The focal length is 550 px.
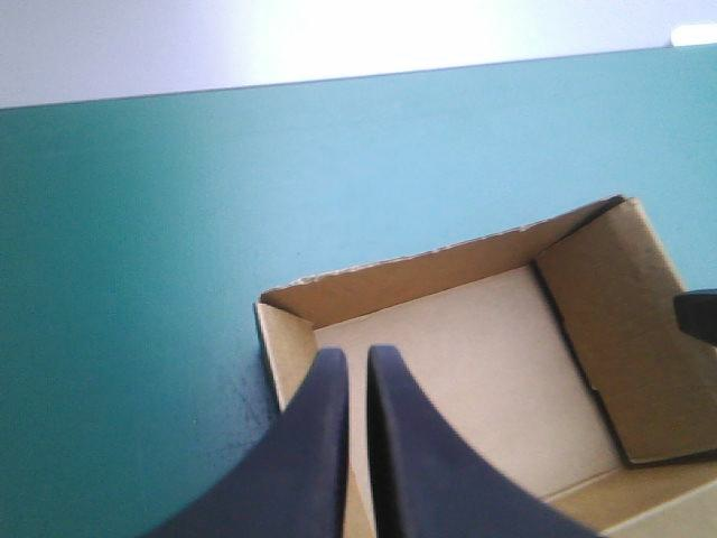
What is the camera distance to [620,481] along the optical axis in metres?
0.389

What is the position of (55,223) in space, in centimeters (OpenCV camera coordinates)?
(-24.1, -1.4, 45.2)

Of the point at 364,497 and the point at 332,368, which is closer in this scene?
the point at 332,368

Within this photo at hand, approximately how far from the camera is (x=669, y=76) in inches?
22.53

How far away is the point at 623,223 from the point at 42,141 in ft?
1.518

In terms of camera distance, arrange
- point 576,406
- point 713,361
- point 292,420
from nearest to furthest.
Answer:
point 292,420 → point 713,361 → point 576,406

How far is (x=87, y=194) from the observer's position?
0.463 metres

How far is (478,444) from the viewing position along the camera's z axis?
415 millimetres

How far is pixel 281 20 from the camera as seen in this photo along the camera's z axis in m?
0.557

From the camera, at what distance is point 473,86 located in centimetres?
54.3

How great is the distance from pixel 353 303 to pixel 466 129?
226 mm

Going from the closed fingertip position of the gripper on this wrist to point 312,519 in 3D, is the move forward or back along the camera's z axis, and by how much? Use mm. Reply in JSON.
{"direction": "back", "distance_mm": 59}

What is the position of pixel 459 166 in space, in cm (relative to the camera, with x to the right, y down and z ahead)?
(9.7, -6.9, 50.9)

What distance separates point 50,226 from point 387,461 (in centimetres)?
44.8

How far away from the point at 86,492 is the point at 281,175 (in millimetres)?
280

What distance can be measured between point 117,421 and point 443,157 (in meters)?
0.344

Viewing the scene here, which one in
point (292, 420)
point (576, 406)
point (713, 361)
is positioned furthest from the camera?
point (576, 406)

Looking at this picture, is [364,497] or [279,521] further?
[364,497]

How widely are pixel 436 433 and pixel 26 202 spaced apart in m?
0.472

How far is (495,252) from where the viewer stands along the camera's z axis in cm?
39.6

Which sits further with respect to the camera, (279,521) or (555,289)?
(555,289)

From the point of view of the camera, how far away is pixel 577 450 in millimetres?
421

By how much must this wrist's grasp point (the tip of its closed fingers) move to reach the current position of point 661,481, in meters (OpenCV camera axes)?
(0.192, 0.120, 0.233)

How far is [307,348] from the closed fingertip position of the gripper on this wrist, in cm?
27.2

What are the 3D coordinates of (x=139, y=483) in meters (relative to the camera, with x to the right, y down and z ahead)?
(-0.149, 0.169, 0.389)

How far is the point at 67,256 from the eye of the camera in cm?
44.3

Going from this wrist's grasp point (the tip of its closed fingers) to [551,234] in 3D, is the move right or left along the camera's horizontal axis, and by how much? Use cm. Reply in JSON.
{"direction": "right", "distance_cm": 14.2}
